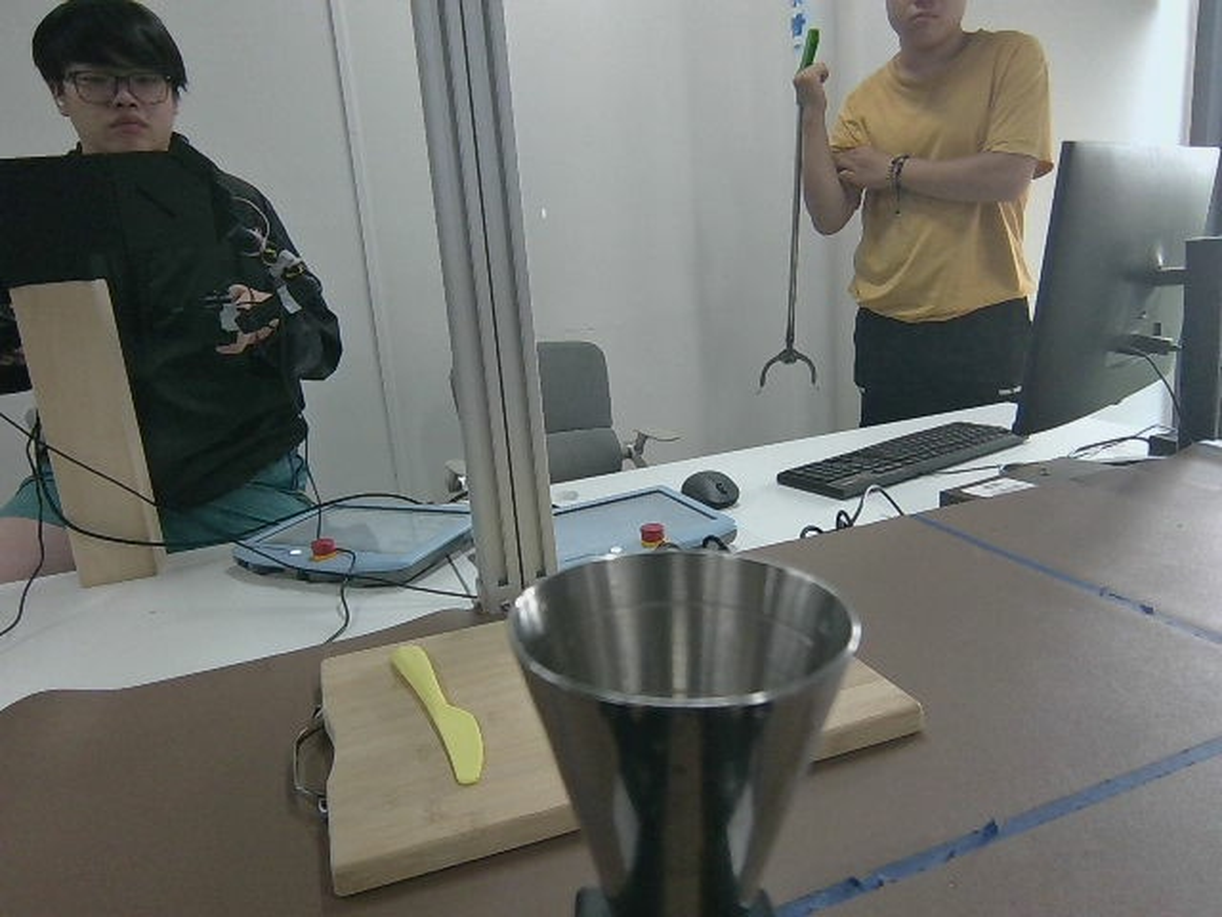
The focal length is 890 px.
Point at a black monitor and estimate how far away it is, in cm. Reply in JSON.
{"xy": [1131, 201], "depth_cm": 101.0}
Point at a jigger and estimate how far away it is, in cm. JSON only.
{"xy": [711, 734], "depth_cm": 17.5}
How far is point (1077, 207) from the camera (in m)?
0.934
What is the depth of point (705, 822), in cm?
18.3
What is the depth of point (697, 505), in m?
1.189
